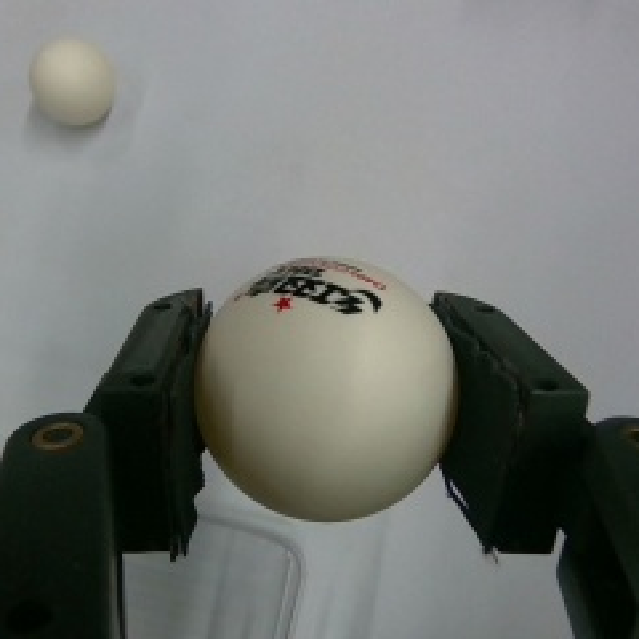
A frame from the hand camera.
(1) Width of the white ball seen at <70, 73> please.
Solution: Probably around 3.7 cm.
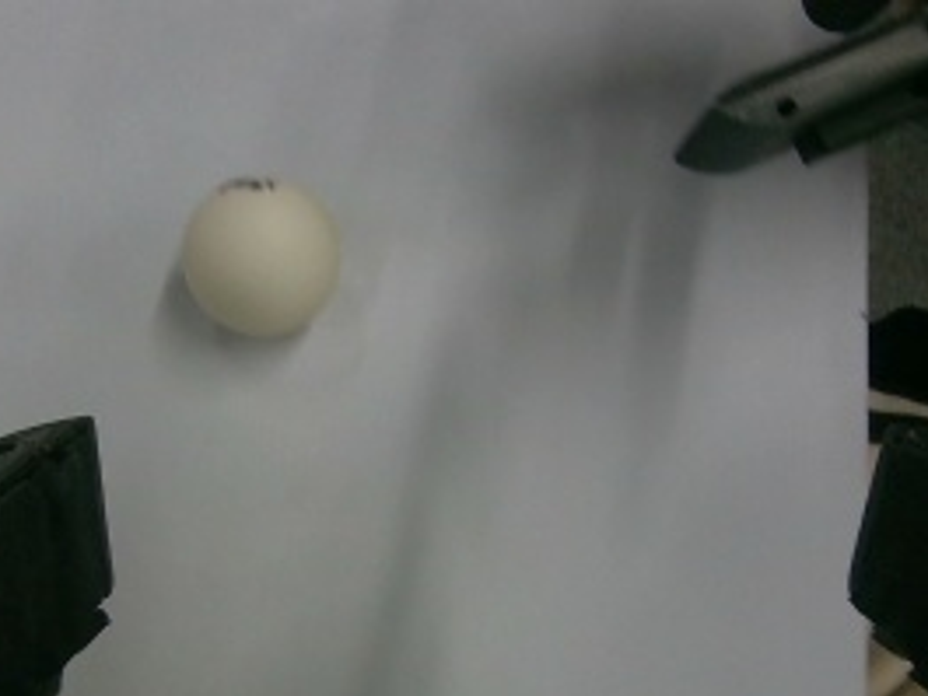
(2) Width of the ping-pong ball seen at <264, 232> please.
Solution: Probably around 3.8 cm.
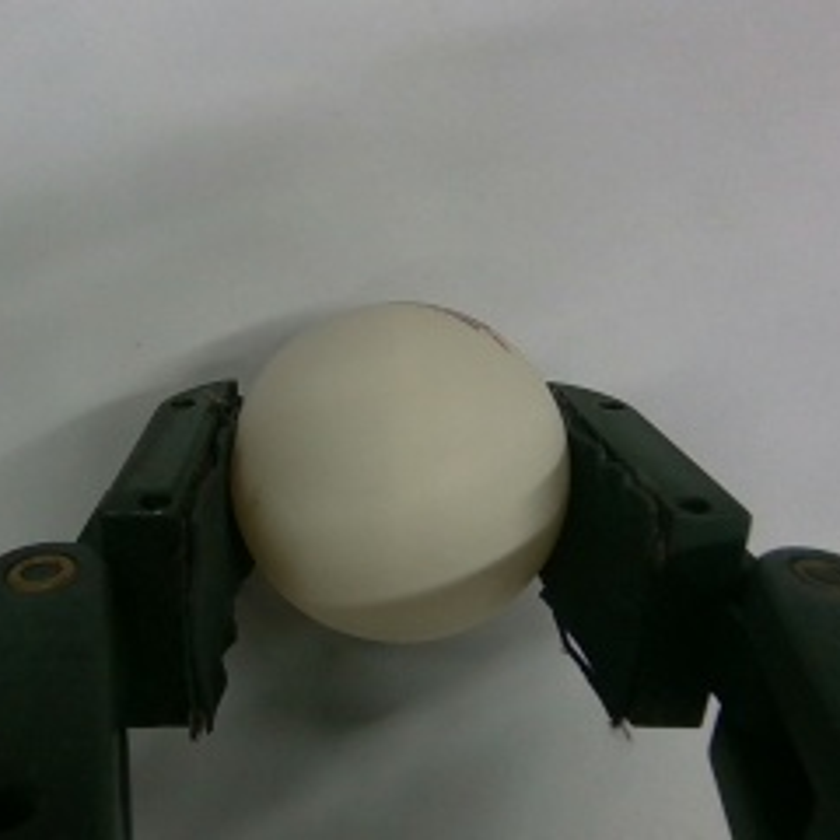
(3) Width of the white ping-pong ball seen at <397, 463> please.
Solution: Probably around 3.3 cm.
